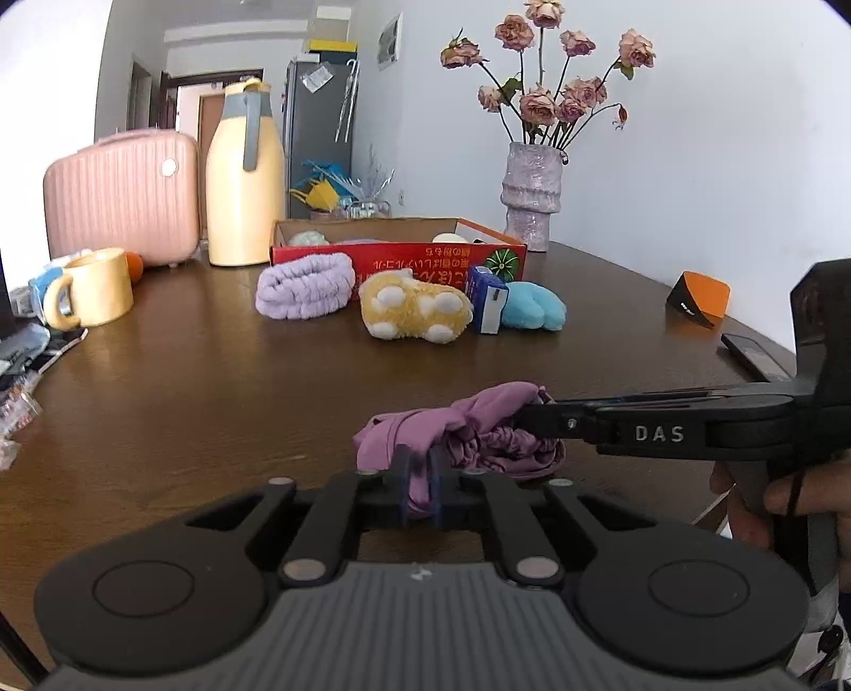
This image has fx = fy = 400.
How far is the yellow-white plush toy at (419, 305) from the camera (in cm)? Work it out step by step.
Real size ~ 10.2 cm
Endpoints: (360, 301), (471, 309)
Apparent size = sqrt((471 - 360)**2 + (309 - 301)**2) = 111 px
Depth = focal length * real size / apparent size = 400 * 10.2 / 111 = 36.8 cm
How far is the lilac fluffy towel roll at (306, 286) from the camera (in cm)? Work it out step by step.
Real size ~ 10.6 cm
Endpoints: (255, 298), (355, 276)
Apparent size = sqrt((355 - 255)**2 + (298 - 276)**2) = 102 px
Depth = focal length * real size / apparent size = 400 * 10.6 / 102 = 41.6 cm
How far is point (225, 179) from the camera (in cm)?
52.4
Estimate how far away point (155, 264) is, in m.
0.563
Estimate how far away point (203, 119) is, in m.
3.730
